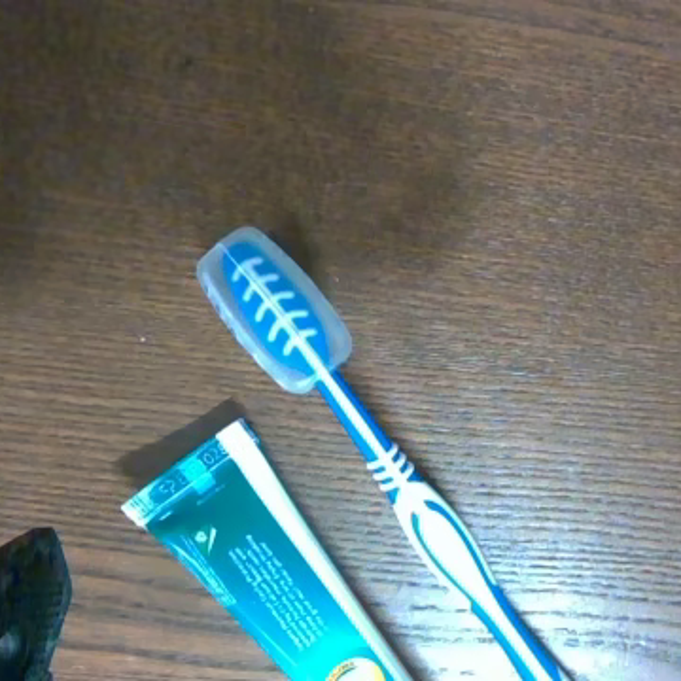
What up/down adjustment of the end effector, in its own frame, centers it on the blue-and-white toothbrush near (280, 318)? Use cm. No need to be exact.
Move 2cm up.

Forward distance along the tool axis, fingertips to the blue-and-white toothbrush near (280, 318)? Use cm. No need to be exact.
5cm along the approach axis.

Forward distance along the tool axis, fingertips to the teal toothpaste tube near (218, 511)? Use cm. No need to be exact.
4cm along the approach axis.

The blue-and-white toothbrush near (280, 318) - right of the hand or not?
no

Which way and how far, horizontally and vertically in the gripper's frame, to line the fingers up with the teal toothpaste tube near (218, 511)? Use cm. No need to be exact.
Move the gripper 3cm left and 3cm down.

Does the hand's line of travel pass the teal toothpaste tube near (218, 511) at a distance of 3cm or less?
no

